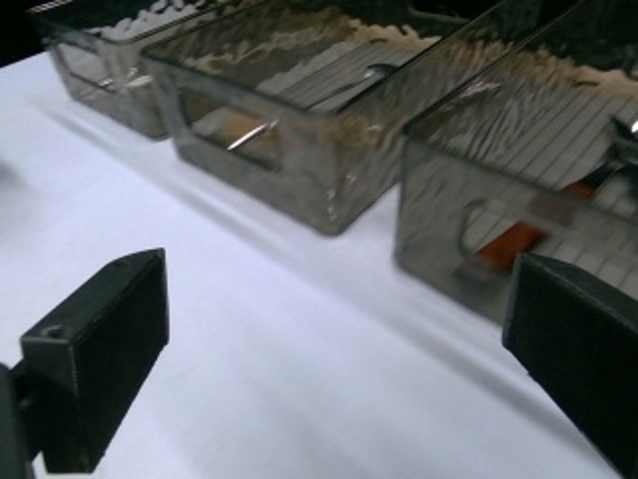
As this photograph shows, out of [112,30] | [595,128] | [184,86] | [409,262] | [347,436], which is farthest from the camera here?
[112,30]

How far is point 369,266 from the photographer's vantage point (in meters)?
0.226

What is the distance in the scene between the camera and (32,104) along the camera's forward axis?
397 millimetres

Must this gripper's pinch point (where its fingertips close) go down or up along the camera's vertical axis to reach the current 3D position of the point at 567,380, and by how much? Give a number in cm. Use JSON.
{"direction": "down", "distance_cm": 1.9}

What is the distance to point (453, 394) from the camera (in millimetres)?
175

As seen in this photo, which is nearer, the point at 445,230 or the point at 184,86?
the point at 445,230

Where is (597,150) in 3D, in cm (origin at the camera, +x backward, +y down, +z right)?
(-28.3, -5.6, 17.5)

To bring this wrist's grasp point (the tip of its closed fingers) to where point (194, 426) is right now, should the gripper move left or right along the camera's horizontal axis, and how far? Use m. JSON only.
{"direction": "left", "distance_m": 0.052}

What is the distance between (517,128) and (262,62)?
7.95 inches

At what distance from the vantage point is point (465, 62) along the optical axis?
0.895 ft

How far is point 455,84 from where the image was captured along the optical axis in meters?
0.275

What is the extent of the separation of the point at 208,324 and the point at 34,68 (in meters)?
0.434

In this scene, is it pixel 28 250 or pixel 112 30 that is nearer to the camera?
pixel 28 250

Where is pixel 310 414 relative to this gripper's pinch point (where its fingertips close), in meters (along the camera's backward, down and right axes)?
(-0.060, 0.063, -0.006)

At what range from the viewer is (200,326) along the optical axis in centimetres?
20.5

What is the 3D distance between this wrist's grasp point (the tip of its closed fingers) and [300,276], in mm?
112

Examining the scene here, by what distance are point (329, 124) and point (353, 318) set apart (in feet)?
0.292

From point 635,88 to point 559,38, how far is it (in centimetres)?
10.1

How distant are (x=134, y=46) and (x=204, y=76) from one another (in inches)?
3.56

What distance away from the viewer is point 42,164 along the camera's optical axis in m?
0.320

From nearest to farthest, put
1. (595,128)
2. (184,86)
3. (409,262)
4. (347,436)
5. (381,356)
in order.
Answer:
(347,436) < (381,356) < (409,262) < (184,86) < (595,128)

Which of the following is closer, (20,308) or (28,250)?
(20,308)

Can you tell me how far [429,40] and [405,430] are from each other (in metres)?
0.361

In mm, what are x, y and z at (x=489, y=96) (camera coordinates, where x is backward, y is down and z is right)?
(-226, -73, 87)

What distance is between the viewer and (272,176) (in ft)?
0.790

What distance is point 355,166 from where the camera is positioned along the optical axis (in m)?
0.225

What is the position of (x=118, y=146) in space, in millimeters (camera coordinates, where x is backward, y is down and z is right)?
(-330, -73, -157)
